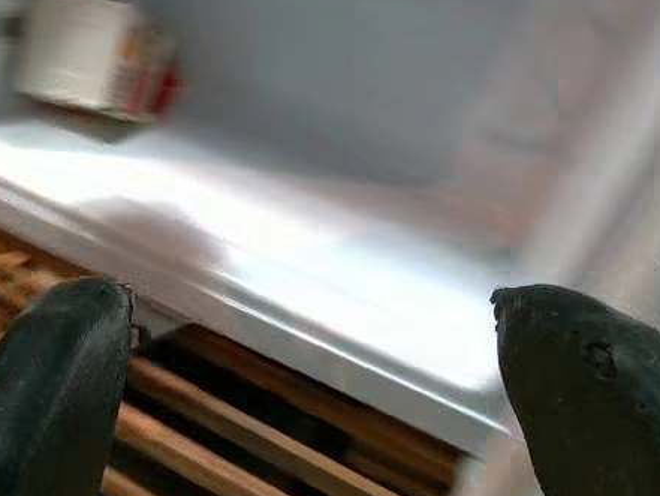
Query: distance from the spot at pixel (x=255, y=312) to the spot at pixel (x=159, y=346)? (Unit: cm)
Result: ~6.0 centimetres
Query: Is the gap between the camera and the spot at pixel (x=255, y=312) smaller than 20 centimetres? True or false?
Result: false
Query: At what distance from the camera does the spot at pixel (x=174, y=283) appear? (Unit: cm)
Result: ~31.3 centimetres
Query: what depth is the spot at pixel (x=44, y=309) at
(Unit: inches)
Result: ~2.9 inches
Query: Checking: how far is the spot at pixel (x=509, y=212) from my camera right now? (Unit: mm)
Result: ~409 millimetres
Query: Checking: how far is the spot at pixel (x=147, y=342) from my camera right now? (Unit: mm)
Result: ~316 millimetres
